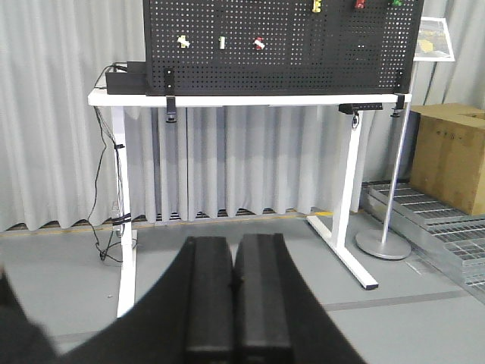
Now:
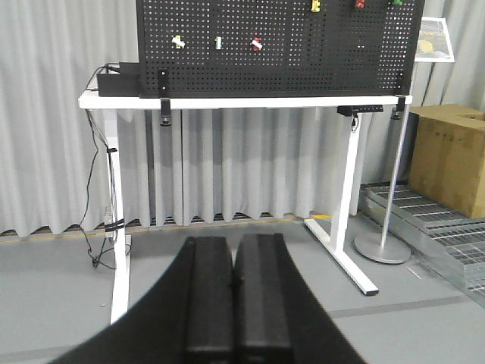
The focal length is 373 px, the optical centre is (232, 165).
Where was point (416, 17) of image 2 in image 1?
[415, 17]
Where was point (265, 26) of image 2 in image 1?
[267, 27]
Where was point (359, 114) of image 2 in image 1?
[360, 112]
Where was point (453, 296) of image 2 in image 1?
[452, 291]
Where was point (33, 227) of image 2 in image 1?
[42, 222]
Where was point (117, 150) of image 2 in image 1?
[124, 146]
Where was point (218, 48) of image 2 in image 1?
[222, 47]
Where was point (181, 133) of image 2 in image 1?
[186, 130]
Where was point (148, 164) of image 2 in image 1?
[154, 160]
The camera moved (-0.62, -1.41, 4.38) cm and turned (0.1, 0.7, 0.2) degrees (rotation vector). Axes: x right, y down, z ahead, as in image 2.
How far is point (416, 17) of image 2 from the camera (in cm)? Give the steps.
Same point in image 1: (415, 17)
Lens distortion: small
With the camera's turn undone = (415, 17) rotated by (-0.1, -0.7, -0.2) degrees = (409, 18)
Shift in x = 409 - 416 = -7 px, too small to triangulate
Depth by eye ~ 132.3 cm
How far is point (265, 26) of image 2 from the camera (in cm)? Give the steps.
Same point in image 1: (267, 27)
Lens distortion: small
With the camera's turn undone = (267, 27) rotated by (-0.1, -0.7, -0.2) degrees = (262, 28)
Shift in x = 262 - 265 = -3 px, too small to triangulate
Depth by eye ~ 120.2 cm
